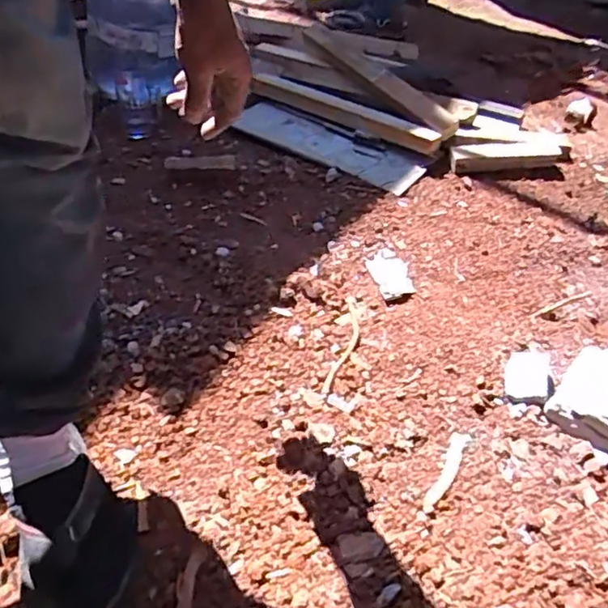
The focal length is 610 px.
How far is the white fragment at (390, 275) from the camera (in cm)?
104.7
